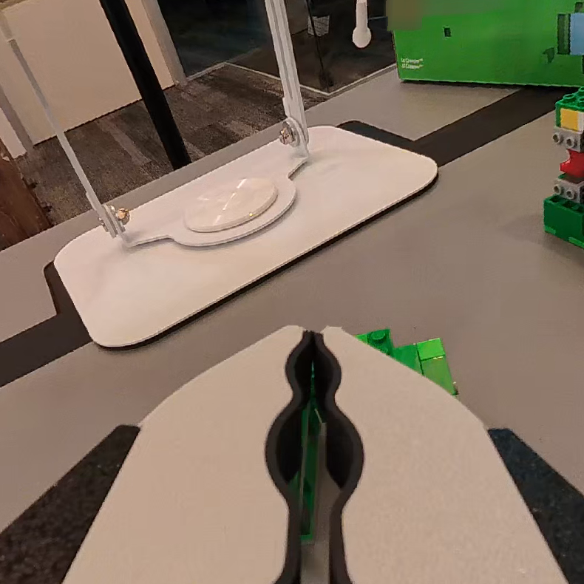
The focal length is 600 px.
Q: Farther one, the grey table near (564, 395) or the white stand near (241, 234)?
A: the white stand
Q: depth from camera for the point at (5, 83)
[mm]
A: 3412 millimetres
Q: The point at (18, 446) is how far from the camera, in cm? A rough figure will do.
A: 27 centimetres
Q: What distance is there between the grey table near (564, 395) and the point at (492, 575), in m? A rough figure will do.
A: 0.15 metres
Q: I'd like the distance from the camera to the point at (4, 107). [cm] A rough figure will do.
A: 340 centimetres
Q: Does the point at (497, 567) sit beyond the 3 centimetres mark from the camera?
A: yes
